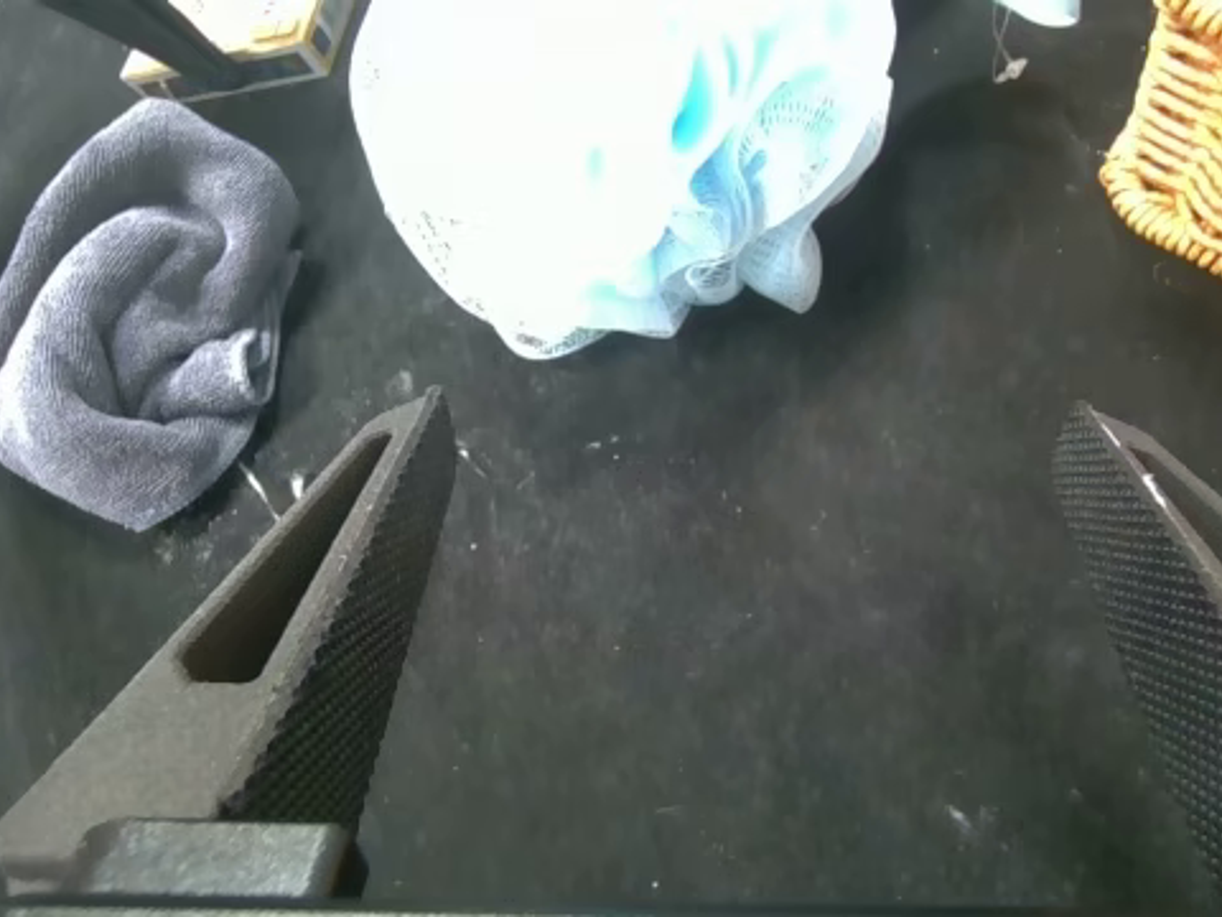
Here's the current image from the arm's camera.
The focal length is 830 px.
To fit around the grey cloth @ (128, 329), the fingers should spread 0.089 metres.
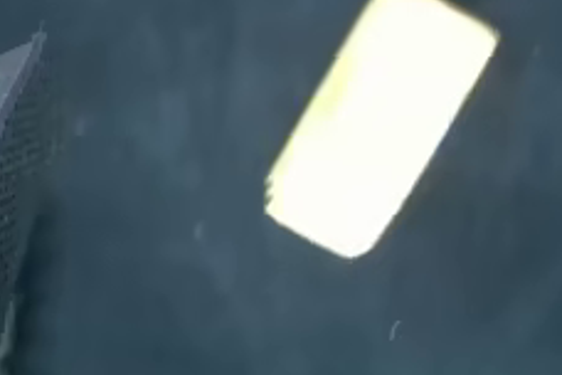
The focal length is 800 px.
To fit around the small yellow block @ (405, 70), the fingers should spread 0.031 metres.
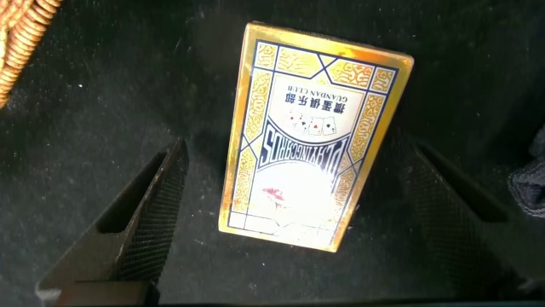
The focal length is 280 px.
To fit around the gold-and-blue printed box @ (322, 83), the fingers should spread 0.062 metres.
